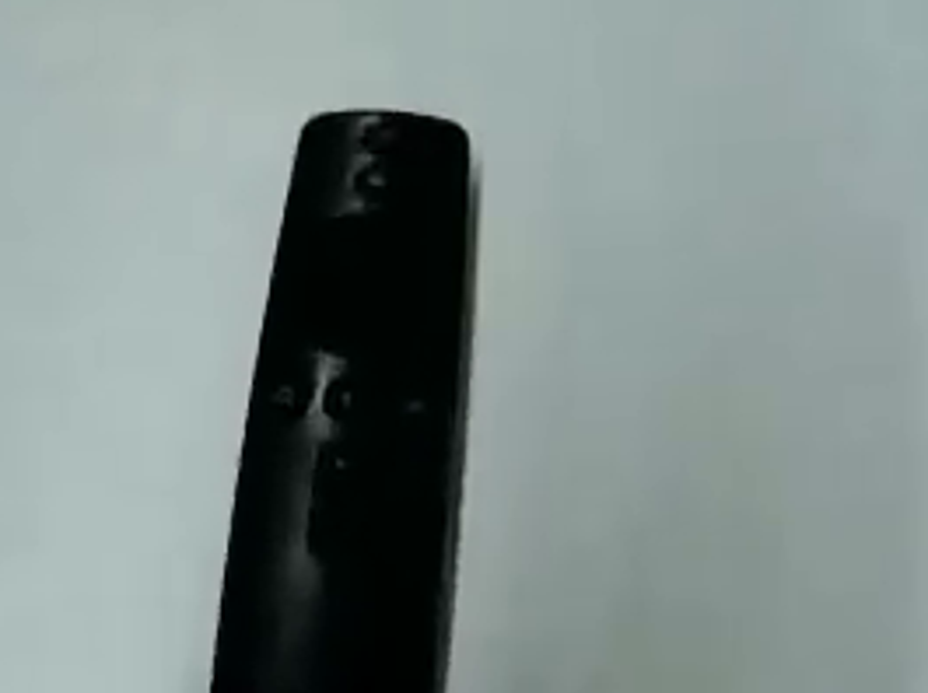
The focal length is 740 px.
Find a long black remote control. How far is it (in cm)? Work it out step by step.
Pixel: (351, 460)
Edges: (238, 485), (453, 510)
Size in the image = sqrt((453 - 238)^2 + (510 - 485)^2) = 216 px
True size: about 3.7 cm
Depth = focal length * true size / size in the image = 740 * 3.7 / 216 = 12.7 cm
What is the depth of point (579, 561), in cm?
13.6
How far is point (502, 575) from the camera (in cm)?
13.5
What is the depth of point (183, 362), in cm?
15.0
